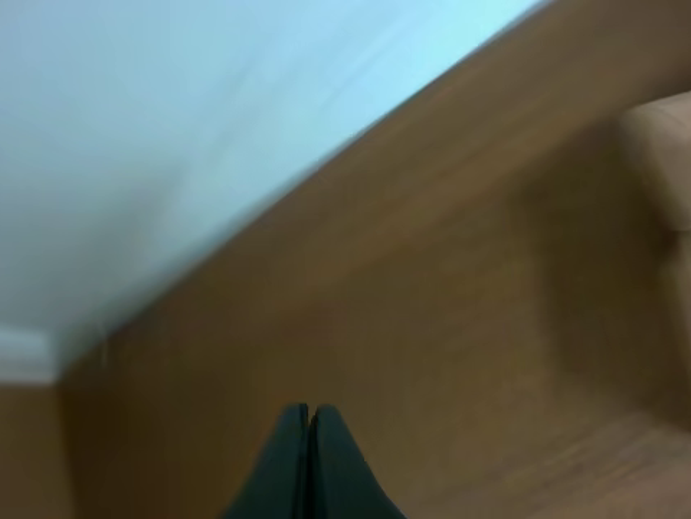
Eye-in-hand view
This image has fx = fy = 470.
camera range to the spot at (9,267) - 19.4 in.
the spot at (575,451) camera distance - 15.3 in.
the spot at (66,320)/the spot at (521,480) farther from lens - The spot at (66,320).
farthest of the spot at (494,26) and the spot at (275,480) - The spot at (494,26).
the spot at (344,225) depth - 21.0 in.
